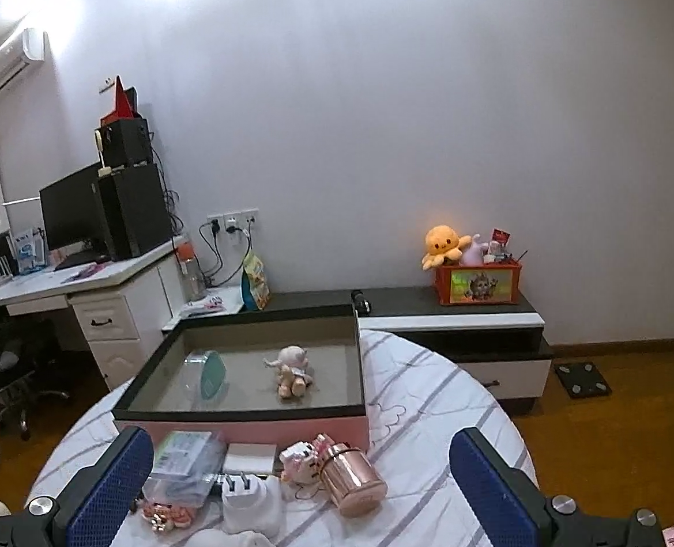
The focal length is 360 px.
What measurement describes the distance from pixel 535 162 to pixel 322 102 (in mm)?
897

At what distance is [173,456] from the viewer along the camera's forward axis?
255mm

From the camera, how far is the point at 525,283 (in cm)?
144.7

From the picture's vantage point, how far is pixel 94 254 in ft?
4.646

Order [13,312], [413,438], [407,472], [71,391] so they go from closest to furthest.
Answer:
[407,472]
[413,438]
[13,312]
[71,391]

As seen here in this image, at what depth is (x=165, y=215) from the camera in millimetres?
1428

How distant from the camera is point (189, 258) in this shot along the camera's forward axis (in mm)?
1454

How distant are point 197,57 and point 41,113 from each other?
3.540 ft

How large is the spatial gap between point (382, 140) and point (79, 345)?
219.8 centimetres

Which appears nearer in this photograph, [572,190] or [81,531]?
[81,531]

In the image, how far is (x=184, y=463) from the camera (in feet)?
0.806

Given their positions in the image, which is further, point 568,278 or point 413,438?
point 568,278

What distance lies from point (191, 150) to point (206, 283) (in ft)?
2.059

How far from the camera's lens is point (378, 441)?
1.068 feet

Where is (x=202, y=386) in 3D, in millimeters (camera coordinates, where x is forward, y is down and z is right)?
(386, 133, -160)

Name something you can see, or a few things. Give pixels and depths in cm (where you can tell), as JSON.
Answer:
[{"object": "clear packet", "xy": [185, 463]}, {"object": "rose-gold can", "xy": [355, 480], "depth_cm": 24.1}, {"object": "low dark cabinet", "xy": [456, 310], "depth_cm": 125.3}, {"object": "white plug", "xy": [251, 503], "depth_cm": 22.3}]

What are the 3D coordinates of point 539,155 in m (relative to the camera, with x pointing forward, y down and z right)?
(1.269, -0.527, 0.853)

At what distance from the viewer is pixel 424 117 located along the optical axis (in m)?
1.291
